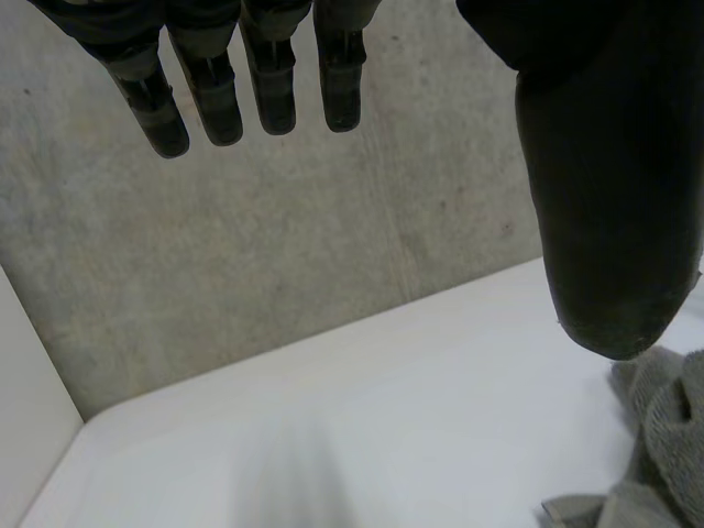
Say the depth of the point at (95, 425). About 64.5 centimeters
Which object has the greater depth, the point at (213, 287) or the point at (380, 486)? The point at (213, 287)
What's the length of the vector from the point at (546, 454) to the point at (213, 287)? About 51.9 centimeters
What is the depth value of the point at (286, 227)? About 69.3 centimeters
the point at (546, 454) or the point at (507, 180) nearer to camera The point at (546, 454)
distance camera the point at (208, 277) About 68.3 centimeters
